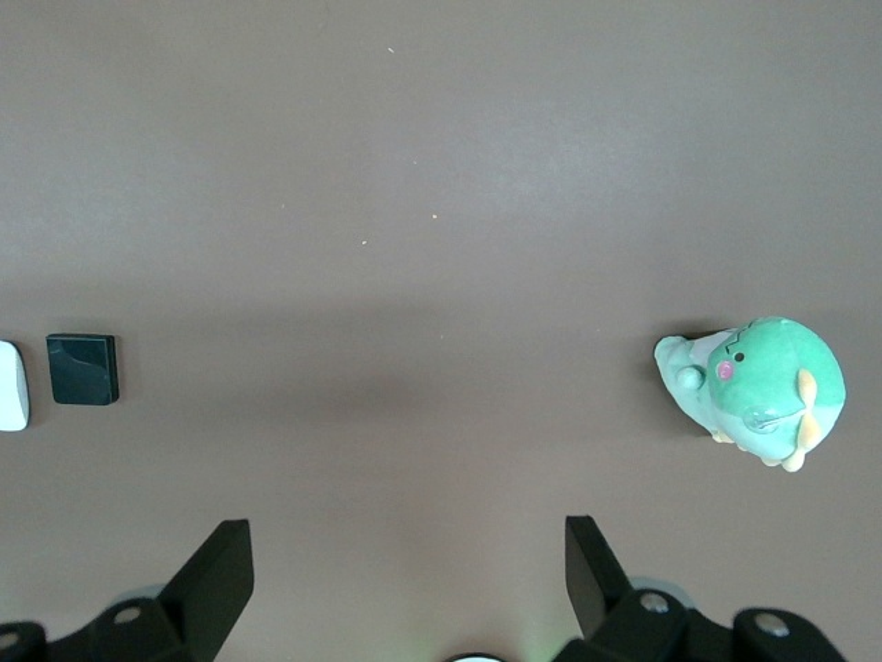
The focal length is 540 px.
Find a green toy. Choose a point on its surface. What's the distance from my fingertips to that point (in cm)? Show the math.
Where the fingertips would meet: pixel (409, 527), depth ≈ 16.4 cm
Green toy: pixel (761, 382), depth ≈ 43.9 cm
Forward = object depth - fingertip depth = 43.9 - 16.4 = 27.5 cm
Right of the fingertips ≈ 27.4 cm
Down from the fingertips ≈ -1.9 cm
Straight-line distance = √(forward² + right² + down²) = √(27.5² + 27.4² + (-1.9)²) = 38.9 cm
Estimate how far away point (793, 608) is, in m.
0.663
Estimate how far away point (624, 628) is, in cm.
9.8
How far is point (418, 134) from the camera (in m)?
0.570
